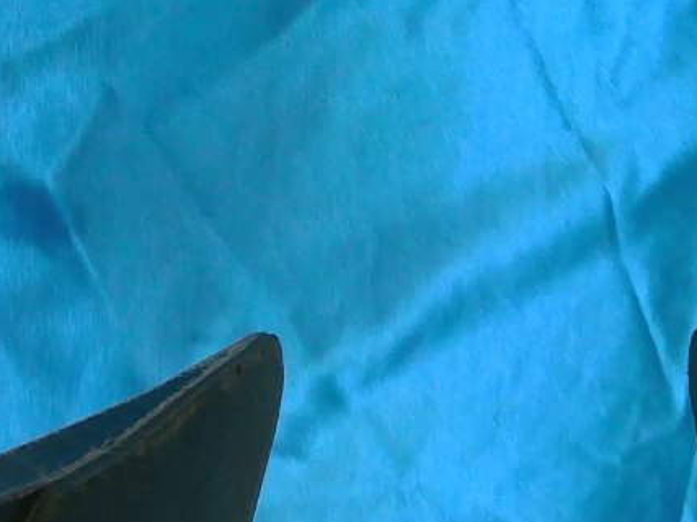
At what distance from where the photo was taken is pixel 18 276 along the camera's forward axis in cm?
19.2

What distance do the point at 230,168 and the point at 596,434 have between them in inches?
6.18

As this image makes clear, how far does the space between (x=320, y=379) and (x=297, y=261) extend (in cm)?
3.7

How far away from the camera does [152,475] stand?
100mm

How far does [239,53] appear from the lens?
0.194m

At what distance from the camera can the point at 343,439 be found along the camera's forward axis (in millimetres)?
222

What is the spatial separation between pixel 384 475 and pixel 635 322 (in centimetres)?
10.3

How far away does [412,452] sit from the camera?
0.229 meters

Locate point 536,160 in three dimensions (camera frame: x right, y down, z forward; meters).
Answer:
(0.060, -0.032, 0.220)

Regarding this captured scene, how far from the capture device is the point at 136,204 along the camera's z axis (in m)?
0.195

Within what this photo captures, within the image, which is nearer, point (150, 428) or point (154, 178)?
point (150, 428)

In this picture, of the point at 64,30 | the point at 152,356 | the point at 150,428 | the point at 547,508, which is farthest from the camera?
the point at 547,508

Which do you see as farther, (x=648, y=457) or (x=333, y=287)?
(x=648, y=457)

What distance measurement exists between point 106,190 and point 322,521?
0.384 feet

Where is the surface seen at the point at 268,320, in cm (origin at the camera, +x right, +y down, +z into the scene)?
(-2.1, 1.7, 20.9)

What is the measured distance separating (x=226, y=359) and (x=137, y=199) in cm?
7.5

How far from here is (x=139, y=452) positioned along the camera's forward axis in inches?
3.81

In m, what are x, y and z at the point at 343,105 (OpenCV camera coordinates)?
(-0.001, -0.044, 0.202)

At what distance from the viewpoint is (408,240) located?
0.704 feet

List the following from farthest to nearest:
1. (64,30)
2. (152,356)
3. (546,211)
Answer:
1. (546,211)
2. (152,356)
3. (64,30)

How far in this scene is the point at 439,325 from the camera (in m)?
0.223

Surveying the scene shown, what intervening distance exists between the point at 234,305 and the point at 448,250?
0.065 metres

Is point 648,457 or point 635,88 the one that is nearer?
point 635,88
